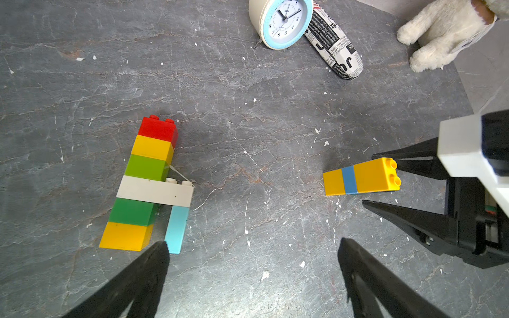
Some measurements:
fingertip approach distance the lego column at 148,189 ... 0.07 m
fingertip-to-light blue brick at 176,228 distance ... 0.10 m
the lego column at 148,189 sideways distance from gripper ... 0.10 m to the left
